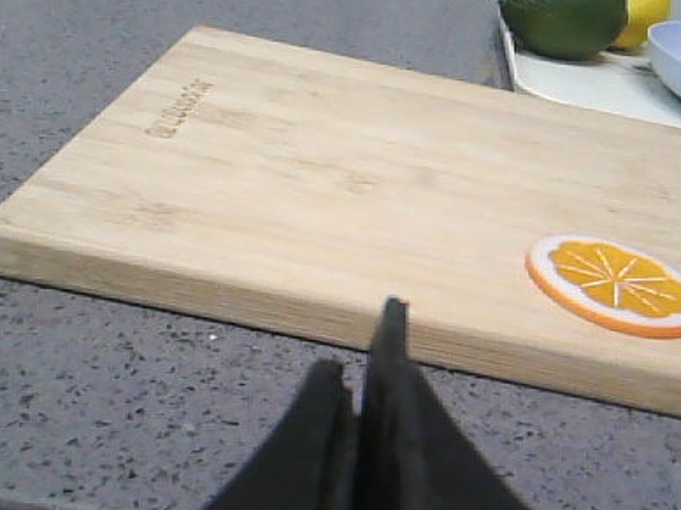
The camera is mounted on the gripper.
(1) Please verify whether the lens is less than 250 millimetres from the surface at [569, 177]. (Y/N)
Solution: N
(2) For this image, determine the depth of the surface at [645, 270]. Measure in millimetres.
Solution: approximately 295 millimetres
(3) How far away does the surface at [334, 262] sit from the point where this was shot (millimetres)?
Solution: approximately 272 millimetres
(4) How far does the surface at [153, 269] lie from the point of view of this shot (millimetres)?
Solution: approximately 254 millimetres
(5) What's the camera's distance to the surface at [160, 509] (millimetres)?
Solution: approximately 195 millimetres
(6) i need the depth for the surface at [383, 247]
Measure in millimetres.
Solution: approximately 285 millimetres
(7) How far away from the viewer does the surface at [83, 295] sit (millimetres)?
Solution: approximately 261 millimetres
